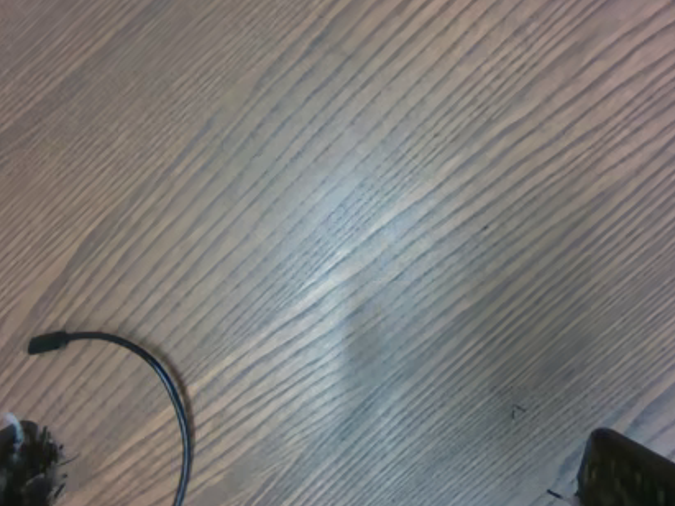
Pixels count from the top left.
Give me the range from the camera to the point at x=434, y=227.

30.8 centimeters.

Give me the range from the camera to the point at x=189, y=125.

33.5 centimeters.

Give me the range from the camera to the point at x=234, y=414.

32.1 centimeters.

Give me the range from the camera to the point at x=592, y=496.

9.2 centimeters.

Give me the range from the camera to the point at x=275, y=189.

32.4 centimeters.

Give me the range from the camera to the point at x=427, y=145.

31.1 centimeters.

